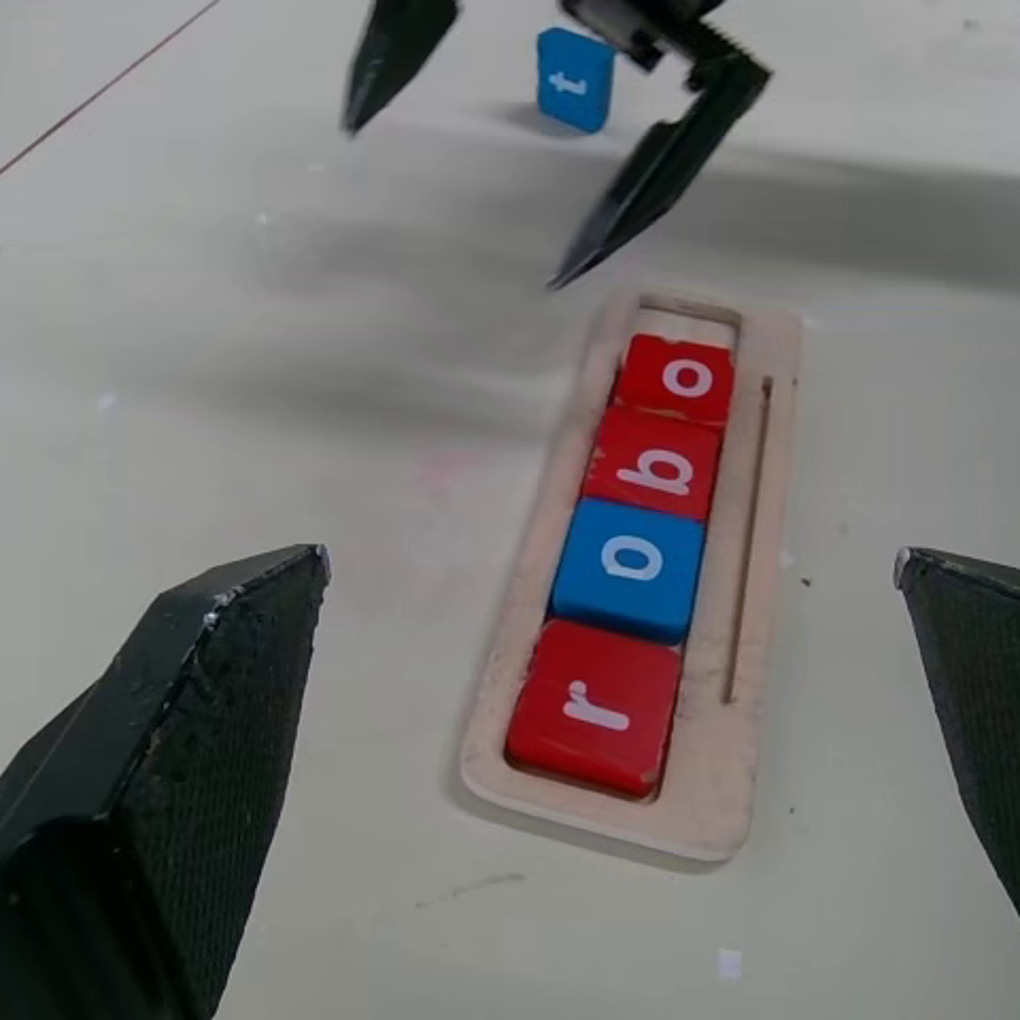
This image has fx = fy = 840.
Which should you avoid if you want the larger object, the wooden tray at x=695, y=817 or the blue block at x=630, y=562?
Answer: The blue block
To photograph it on a seamless paper sweep, which of the wooden tray at x=695, y=817 or the blue block at x=630, y=562 would need the longer sheet?
Answer: The wooden tray
